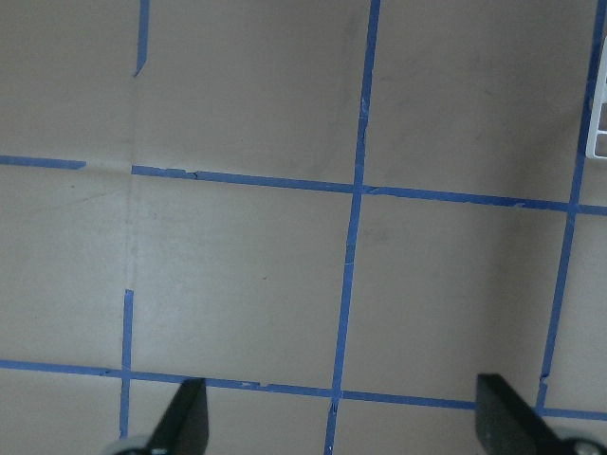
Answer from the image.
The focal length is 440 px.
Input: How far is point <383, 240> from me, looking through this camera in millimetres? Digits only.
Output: 495
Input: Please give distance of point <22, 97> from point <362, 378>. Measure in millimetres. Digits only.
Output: 496
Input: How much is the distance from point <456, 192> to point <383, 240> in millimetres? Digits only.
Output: 96
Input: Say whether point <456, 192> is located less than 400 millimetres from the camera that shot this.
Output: No
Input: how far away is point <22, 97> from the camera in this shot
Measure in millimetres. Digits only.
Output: 479
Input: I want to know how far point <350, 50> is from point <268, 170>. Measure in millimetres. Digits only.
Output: 153
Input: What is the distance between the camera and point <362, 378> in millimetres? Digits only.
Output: 519
